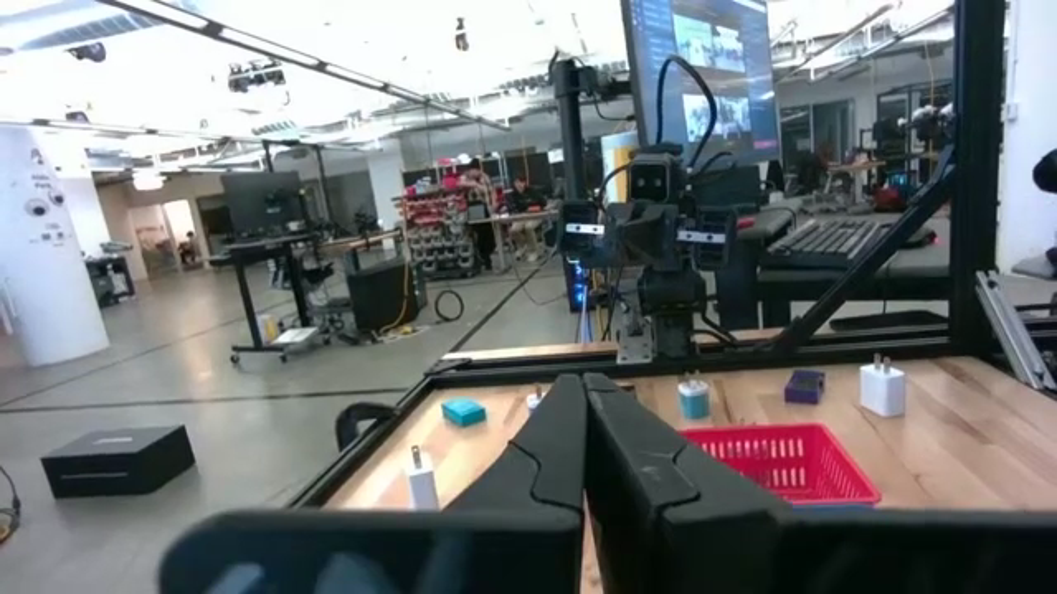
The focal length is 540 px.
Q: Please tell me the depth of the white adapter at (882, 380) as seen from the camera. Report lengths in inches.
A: Approximately 21.5 in.
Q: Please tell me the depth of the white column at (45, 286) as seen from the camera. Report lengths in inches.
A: Approximately 167.1 in.
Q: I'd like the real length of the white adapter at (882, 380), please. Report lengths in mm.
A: Approximately 58 mm.
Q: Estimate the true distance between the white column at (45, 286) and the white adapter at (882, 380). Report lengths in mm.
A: Approximately 5655 mm.
